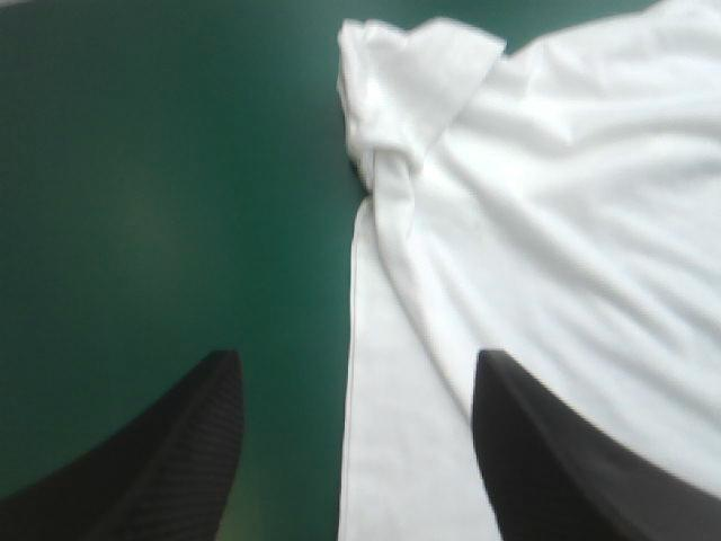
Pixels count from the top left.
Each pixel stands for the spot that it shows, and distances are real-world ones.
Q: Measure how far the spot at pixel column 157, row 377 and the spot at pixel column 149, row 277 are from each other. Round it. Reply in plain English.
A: The 3D distance between the spot at pixel column 157, row 377 and the spot at pixel column 149, row 277 comes to 7 cm.
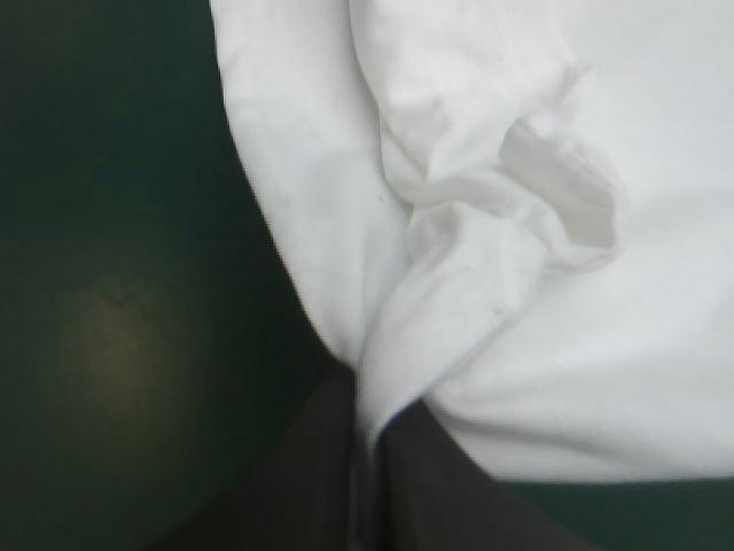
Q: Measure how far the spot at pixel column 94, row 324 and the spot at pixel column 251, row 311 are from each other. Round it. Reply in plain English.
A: The 3D distance between the spot at pixel column 94, row 324 and the spot at pixel column 251, row 311 comes to 6 cm.
